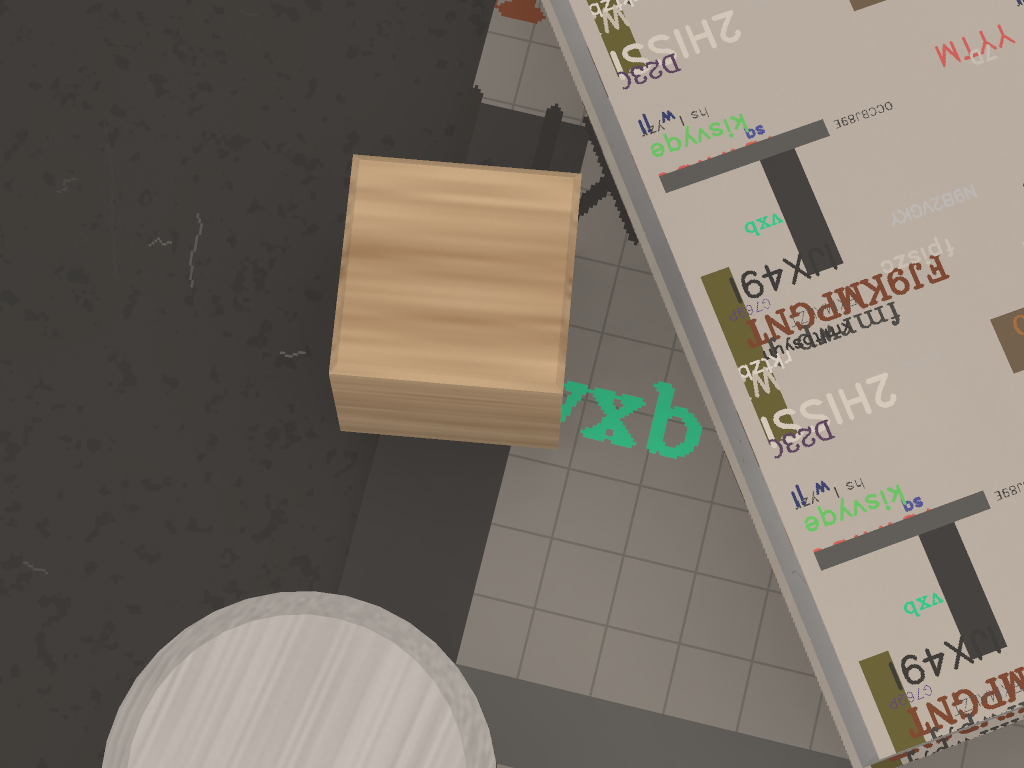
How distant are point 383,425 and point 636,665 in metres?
0.064

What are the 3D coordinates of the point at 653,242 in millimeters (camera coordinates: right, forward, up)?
(27, 514, 27)

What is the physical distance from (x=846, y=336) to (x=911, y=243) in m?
0.022

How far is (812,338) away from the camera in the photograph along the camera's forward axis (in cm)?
48.6

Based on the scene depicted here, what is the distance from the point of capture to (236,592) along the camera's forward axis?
502mm

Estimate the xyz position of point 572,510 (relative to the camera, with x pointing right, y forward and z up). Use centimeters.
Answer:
(1.1, 50.6, -2.4)

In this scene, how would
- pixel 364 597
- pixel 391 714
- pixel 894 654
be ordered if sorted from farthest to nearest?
1. pixel 364 597
2. pixel 894 654
3. pixel 391 714

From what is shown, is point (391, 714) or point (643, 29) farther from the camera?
point (643, 29)

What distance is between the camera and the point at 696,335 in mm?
504

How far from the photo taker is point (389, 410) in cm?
49.2

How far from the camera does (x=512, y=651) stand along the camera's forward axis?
49.9cm

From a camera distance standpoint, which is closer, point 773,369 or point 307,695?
point 307,695

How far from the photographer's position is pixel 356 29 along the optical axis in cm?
53.4

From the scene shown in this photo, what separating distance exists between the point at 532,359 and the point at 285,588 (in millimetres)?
70

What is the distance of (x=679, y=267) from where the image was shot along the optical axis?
0.489 meters

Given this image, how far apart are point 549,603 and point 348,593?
0.037 metres

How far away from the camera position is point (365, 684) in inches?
14.23
